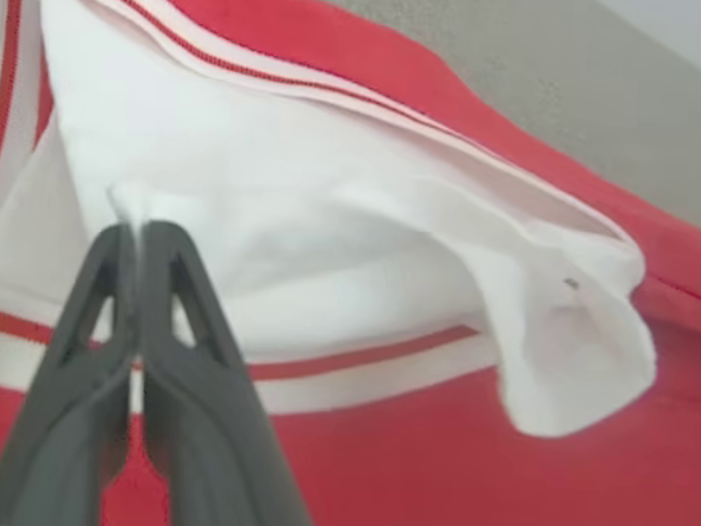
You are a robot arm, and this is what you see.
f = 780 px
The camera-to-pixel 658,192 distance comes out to 0.388 metres.
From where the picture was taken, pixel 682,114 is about 0.488 metres away.
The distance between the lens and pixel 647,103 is 0.452 metres.
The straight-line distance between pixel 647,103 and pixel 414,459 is 0.307 metres.
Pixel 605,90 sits 0.420 metres from the camera.
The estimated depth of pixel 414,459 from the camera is 0.211 metres.
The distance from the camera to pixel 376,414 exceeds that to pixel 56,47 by 0.050 metres.
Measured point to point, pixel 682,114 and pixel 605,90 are 0.089 metres apart.
